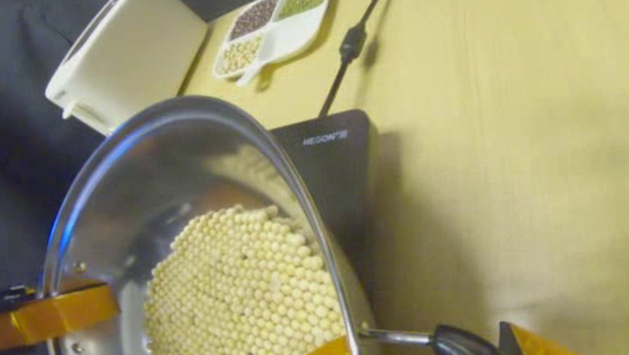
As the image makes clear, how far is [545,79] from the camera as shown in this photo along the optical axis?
236 millimetres

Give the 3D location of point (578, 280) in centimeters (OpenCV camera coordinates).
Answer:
(14.4, 6.8, 17.2)

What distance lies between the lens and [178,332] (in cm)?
24.2

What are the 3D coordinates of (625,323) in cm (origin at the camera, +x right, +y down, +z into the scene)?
(16.1, 9.4, 14.5)

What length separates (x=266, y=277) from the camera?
21.4 cm

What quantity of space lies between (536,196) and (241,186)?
182 millimetres

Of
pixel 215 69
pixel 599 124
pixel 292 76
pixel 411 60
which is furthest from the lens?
pixel 215 69

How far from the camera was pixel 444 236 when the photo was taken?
23.3 centimetres

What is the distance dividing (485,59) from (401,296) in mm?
214

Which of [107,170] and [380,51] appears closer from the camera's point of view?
[107,170]

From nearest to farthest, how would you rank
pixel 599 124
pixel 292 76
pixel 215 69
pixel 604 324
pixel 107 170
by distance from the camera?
1. pixel 604 324
2. pixel 599 124
3. pixel 107 170
4. pixel 292 76
5. pixel 215 69

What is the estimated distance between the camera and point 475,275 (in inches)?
8.28

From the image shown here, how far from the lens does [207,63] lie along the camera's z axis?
49.3cm

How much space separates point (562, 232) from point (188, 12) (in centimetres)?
55.9

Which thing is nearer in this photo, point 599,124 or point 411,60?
point 599,124

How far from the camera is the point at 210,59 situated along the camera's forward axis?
49.5 cm

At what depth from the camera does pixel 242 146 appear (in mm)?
202

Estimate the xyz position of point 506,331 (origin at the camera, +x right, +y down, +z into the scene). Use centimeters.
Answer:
(6.7, 6.6, 12.0)

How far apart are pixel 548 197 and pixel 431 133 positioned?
101 millimetres

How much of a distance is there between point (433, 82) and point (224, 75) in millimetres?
244

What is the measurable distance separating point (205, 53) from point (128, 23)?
5.26 inches

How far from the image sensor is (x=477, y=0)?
0.306 meters

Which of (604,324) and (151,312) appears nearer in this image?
(604,324)
